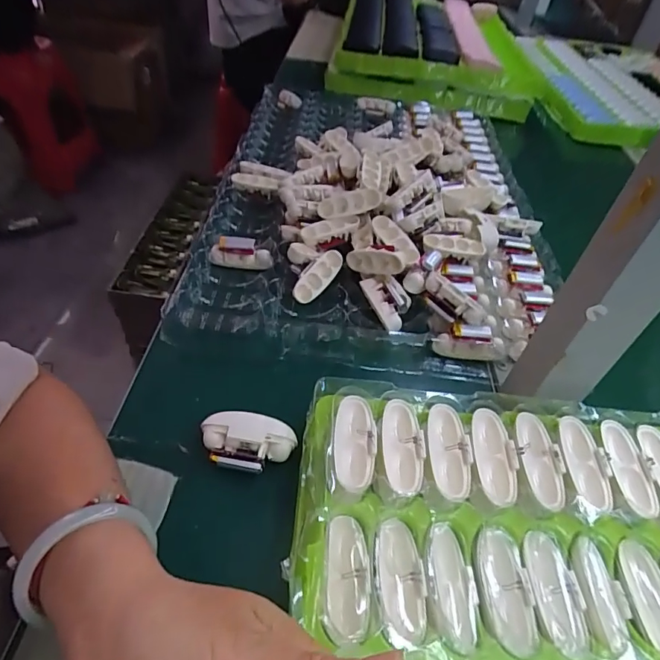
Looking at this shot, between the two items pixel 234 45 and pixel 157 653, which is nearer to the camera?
pixel 157 653

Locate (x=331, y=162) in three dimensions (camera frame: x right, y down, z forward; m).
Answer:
(0.001, -0.204, 0.554)

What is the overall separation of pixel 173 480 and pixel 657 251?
323 millimetres

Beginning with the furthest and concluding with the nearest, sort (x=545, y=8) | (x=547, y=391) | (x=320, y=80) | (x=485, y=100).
(x=545, y=8) > (x=320, y=80) > (x=485, y=100) > (x=547, y=391)

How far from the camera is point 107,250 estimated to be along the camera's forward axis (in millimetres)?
1677

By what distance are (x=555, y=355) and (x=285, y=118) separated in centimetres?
60.1

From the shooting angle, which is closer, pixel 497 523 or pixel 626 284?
pixel 626 284

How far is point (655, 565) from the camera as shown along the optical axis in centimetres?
28.5

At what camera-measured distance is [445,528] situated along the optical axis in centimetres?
28.3

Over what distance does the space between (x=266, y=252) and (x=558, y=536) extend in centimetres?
34.9

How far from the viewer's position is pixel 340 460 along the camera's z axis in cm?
29.0

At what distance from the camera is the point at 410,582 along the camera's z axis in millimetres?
262

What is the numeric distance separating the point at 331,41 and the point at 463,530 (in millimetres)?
1236

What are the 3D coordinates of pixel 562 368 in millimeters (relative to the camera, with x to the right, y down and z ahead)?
(160, 26, 314)

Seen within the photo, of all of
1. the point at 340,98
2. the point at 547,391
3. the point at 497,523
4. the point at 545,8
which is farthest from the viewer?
the point at 545,8

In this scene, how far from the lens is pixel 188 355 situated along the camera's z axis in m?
0.387

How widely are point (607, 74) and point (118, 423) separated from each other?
53.66 inches

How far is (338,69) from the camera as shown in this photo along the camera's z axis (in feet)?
2.784

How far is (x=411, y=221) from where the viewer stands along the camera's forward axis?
1.498 feet

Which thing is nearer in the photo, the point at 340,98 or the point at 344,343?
the point at 344,343

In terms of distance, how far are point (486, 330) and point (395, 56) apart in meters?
0.643

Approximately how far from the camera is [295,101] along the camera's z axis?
0.749 m

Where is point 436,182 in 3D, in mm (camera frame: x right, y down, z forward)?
(120, -167, 517)
